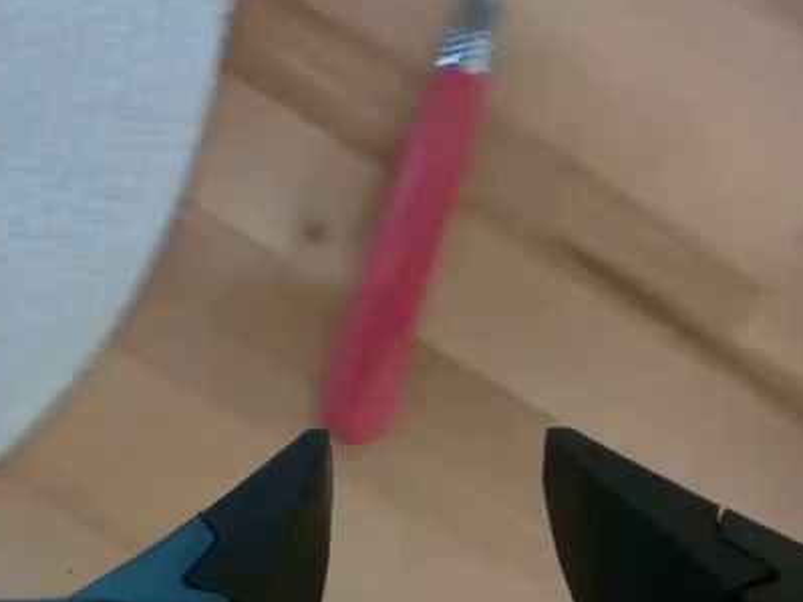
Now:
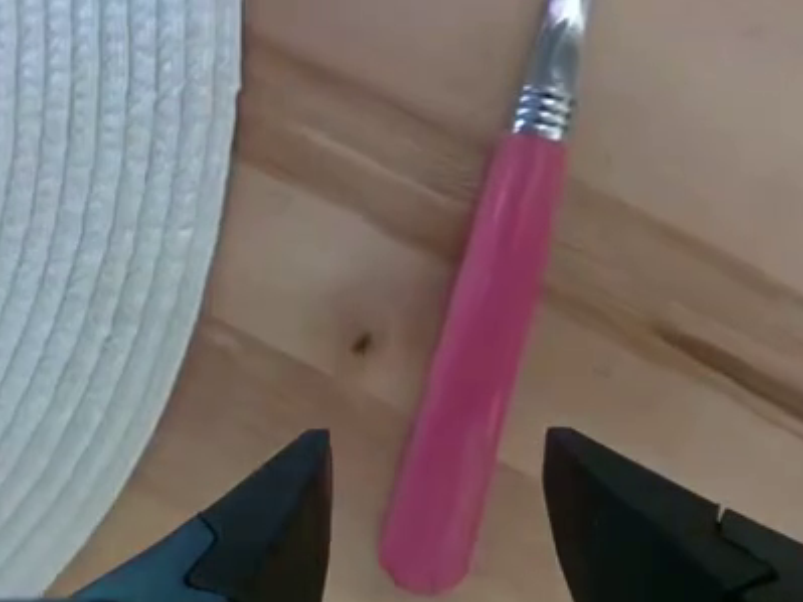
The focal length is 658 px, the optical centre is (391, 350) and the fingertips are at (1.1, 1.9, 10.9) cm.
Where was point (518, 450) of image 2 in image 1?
[436, 332]
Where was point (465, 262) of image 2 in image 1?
[401, 181]
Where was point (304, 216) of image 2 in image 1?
[277, 126]
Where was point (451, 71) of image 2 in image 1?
[397, 8]
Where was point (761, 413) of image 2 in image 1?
[624, 312]
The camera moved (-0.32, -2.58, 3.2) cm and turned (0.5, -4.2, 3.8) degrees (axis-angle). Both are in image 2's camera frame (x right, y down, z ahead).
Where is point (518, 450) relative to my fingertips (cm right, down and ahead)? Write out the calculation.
Match in image 1: (436, 332)
Lens distortion: small
Without the rotation = (436, 332) rotated by (-0.5, 4.2, -3.8) degrees = (484, 333)
Parallax in y = 333 − 450 = -117 px
Pixels from centre = 333 − 350 = -17 px
Depth = (focal length × move down − pixels from centre × move ahead) / parallax = (658 × (-2.58) − (-17) × 3.2) / (-117) = (-1697.64 − (-54.4)) / (-117) = -1643.24 / (-117) = 14.0 cm
Right of the camera = (x − centre x) × depth / focal length = (518 − 391) × 14.0 / 658 = 2.7 cm
Down from the camera = (y − centre y) × depth / focal length = (450 − 350) × 14.0 / 658 = 2.1 cm
Offset = (right, down, depth) − fingertips = (2.7, 2.1, 14.0) − (1.1, 1.9, 10.9) = (1.6, 0.2, 3.1) cm
Between the fingers? no
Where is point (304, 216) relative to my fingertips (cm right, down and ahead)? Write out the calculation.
Match in image 1: (277, 126)
Lens distortion: small
Without the rotation = (277, 126) rotated by (-0.5, 4.2, -3.8) degrees = (312, 141)
Parallax in y = 141 − 216 = -75 px
Pixels from centre = 141 − 350 = -209 px
Depth = (focal length × move down − pixels from centre × move ahead) / parallax = (658 × (-2.58) − (-209) × 3.2) / (-75) = (-1697.64 − (-668.8)) / (-75) = -1028.84 / (-75) = 13.7 cm
Right of the camera = (x − centre x) × depth / focal length = (304 − 391) × 13.7 / 658 = -1.8 cm
Down from the camera = (y − centre y) × depth / focal length = (216 − 350) × 13.7 / 658 = -2.8 cm
Offset = (right, down, depth) − fingertips = (-1.8, -2.8, 13.7) − (1.1, 1.9, 10.9) = (-2.9, -4.7, 2.8) cm
Between the fingers? no
